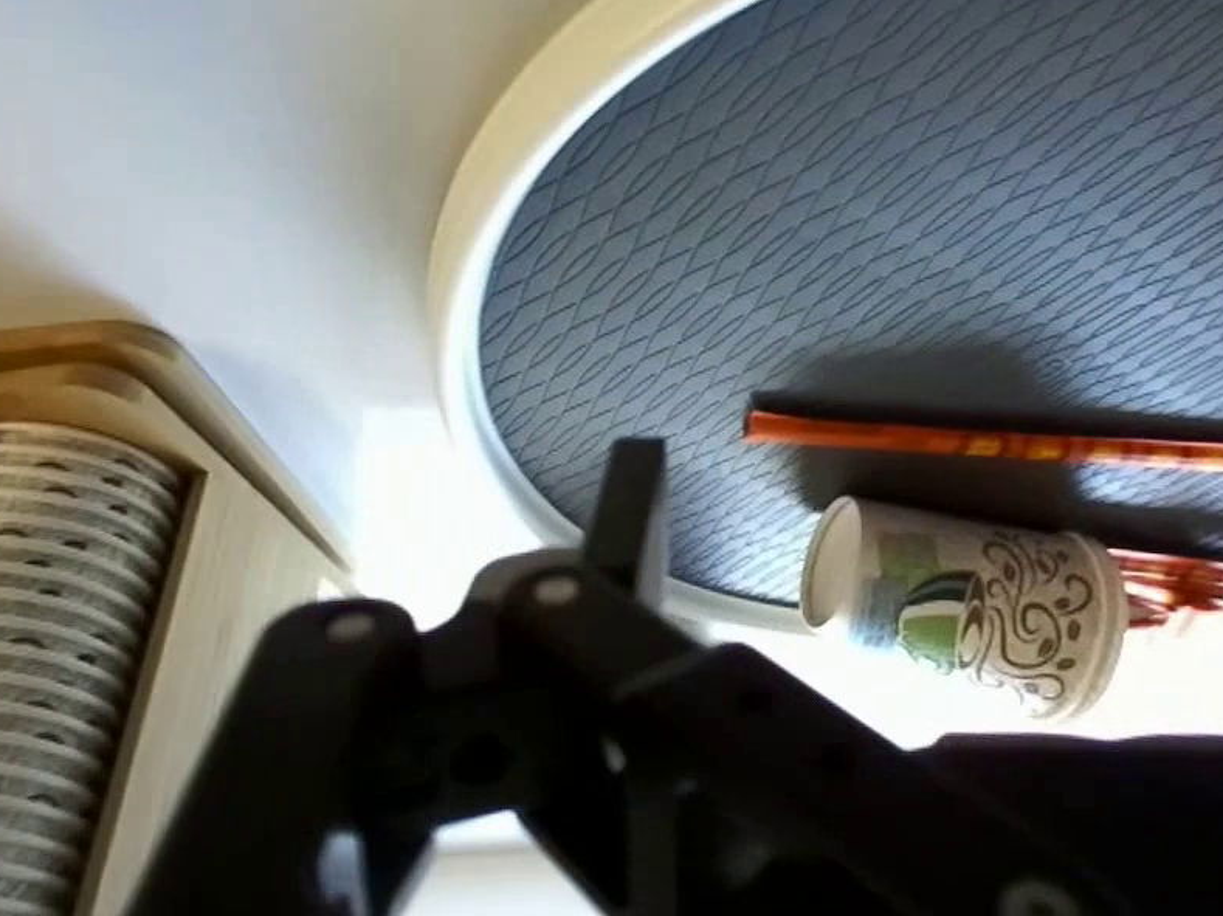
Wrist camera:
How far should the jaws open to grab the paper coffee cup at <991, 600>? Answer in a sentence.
The span of the paper coffee cup at <991, 600> from edge to edge is 6.8 cm.

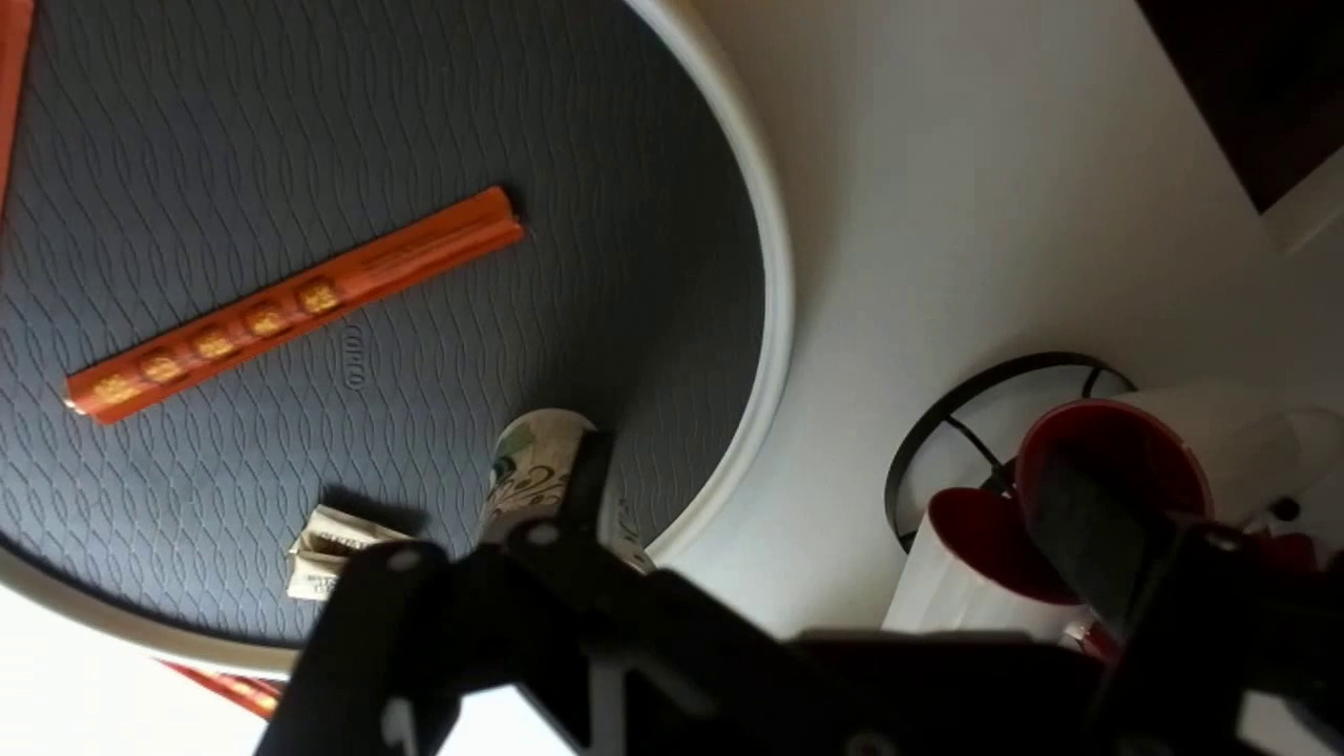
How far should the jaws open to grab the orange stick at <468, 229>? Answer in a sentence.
The span of the orange stick at <468, 229> from edge to edge is 2.5 cm.

